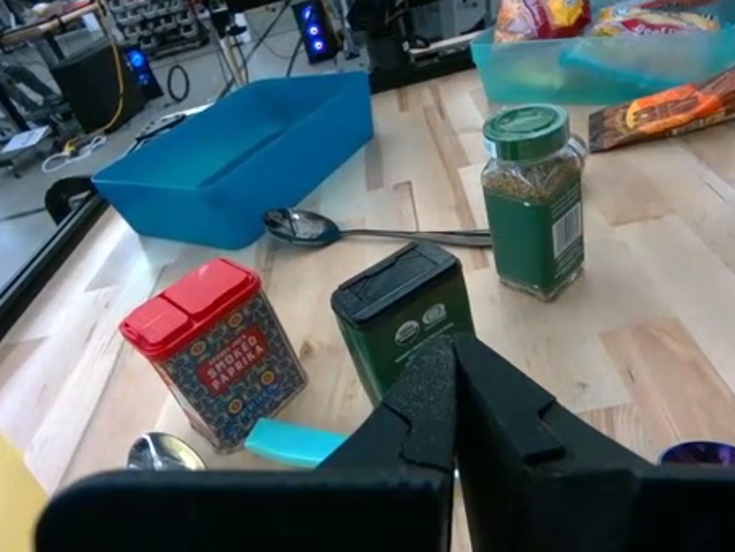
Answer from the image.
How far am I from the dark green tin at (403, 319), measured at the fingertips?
12.1cm

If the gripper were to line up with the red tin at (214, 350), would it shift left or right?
left

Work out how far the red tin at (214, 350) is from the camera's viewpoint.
25.8cm

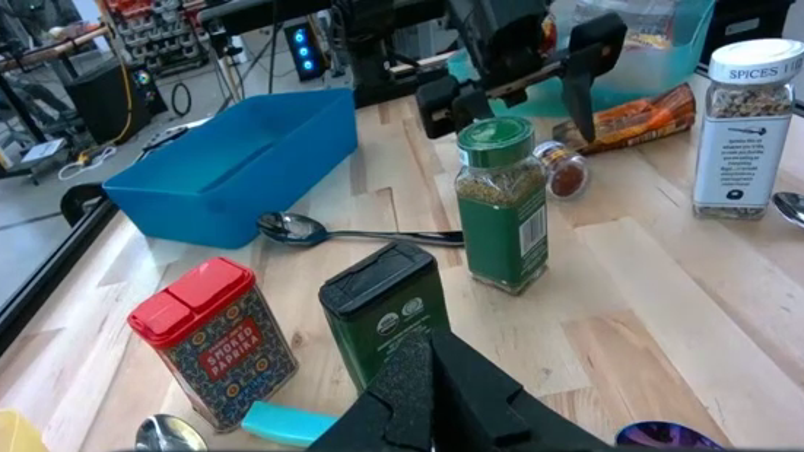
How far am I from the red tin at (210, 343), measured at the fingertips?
18.0cm

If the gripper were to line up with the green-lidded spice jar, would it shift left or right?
right

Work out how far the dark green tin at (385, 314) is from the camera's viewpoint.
23.0cm

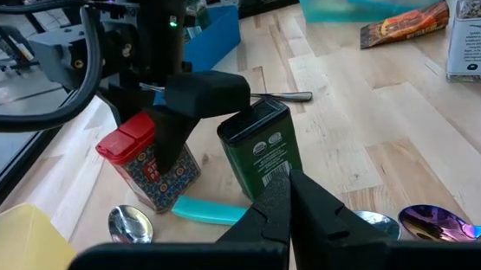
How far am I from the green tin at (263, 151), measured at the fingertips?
11.8cm

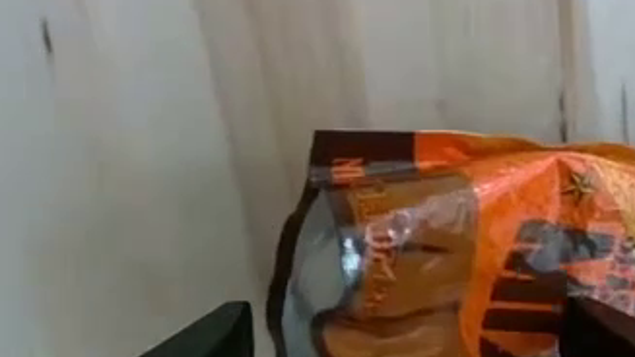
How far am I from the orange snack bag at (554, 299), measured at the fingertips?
2.4cm

